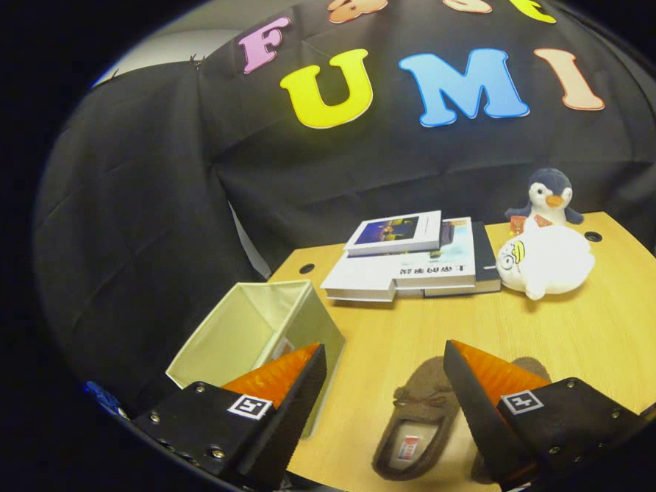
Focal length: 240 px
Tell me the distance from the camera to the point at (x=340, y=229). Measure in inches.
36.7 inches
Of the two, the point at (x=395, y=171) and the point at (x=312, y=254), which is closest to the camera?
the point at (x=395, y=171)
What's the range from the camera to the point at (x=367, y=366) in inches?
14.3 inches
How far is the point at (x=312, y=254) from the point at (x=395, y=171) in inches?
17.6 inches
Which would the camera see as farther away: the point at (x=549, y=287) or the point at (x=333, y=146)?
the point at (x=333, y=146)
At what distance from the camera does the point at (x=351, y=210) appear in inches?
34.4 inches
